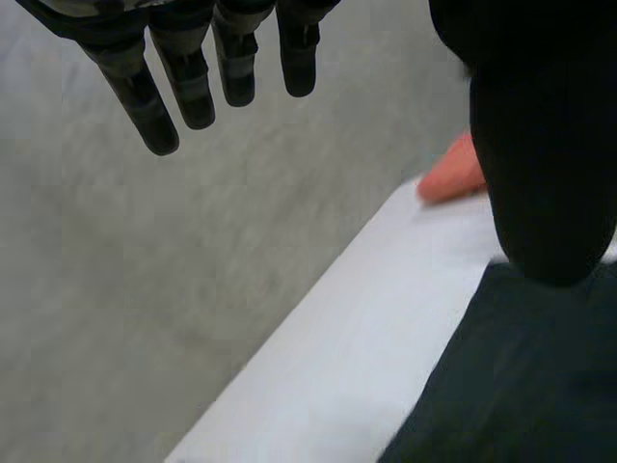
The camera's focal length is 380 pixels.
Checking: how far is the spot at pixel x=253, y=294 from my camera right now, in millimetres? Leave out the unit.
728

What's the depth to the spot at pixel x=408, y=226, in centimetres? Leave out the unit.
71.0

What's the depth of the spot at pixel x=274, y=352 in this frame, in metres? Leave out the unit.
0.651

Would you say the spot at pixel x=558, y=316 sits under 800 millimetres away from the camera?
yep

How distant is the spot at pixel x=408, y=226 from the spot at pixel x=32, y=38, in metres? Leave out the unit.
0.710

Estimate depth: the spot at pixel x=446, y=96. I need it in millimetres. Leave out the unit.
1184

